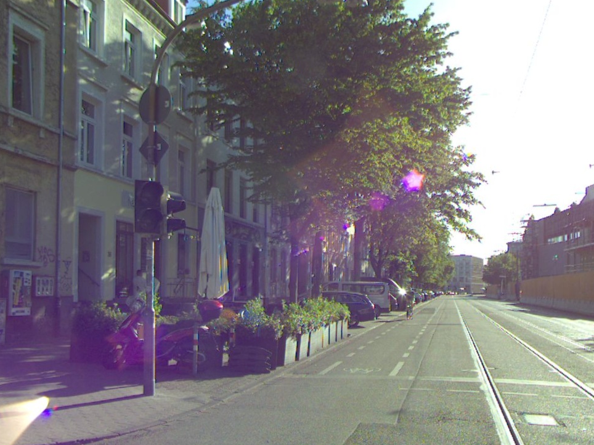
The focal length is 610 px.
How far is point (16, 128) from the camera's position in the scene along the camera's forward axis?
14.2 m

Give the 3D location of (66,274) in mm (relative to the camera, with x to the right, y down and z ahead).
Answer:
(-6205, 1361, 15922)

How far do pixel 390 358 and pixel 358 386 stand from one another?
13.4 ft

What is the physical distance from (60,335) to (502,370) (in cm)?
1067

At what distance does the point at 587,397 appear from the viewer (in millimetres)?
8742

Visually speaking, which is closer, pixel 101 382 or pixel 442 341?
pixel 101 382

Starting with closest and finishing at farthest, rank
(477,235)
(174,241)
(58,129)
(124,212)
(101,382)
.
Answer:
(101,382)
(58,129)
(124,212)
(174,241)
(477,235)

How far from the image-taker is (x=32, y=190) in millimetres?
14831

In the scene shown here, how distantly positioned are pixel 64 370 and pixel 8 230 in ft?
17.5

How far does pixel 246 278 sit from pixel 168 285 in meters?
9.00

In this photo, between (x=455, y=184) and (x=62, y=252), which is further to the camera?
(x=455, y=184)

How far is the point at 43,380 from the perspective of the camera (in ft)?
30.0

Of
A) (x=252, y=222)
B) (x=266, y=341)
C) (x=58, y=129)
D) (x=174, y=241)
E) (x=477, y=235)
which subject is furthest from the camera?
(x=477, y=235)

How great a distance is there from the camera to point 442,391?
914 cm

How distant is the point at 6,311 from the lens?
13.3 m

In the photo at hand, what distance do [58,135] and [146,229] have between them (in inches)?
342

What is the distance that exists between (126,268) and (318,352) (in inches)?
310

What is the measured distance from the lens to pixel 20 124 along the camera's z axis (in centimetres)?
1441

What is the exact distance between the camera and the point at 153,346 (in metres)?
10.6

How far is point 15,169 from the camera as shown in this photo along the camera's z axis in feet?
46.4

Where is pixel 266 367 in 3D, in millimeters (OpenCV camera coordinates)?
(-614, 2734, 11738)

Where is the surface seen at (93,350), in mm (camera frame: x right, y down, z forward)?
(-3841, 2323, 11086)

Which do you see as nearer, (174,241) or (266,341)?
(266,341)
